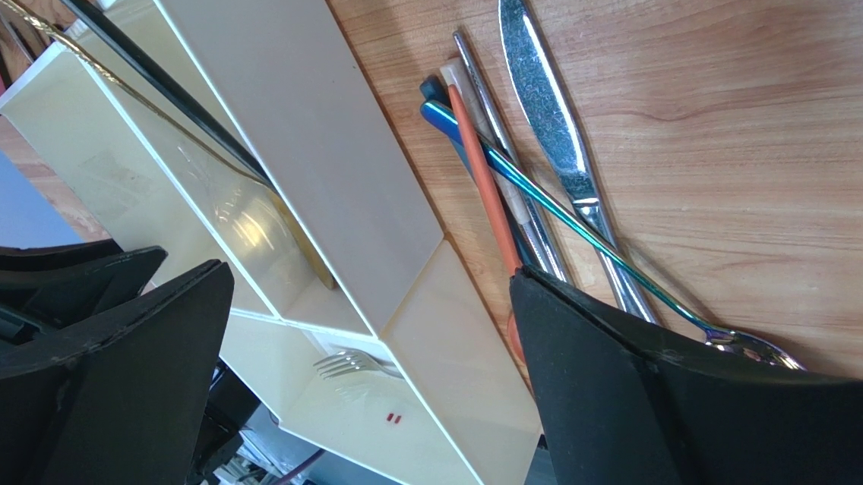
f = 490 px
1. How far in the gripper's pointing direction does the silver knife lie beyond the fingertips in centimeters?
6.5 centimeters
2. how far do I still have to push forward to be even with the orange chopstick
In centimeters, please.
6.6 centimeters
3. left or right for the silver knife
Right
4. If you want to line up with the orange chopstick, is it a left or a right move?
Right
